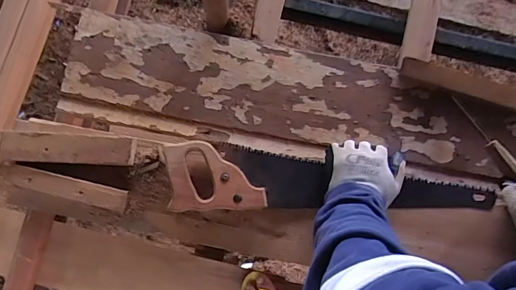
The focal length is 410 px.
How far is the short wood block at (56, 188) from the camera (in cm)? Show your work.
Endpoints: (0, 169), (126, 201)
True size: about 19.4 cm
Size in the image = sqrt((126 - 0)^2 + (201 - 169)^2) = 130 px
Depth = focal length * true size / size in the image = 410 * 19.4 / 130 = 61.2 cm
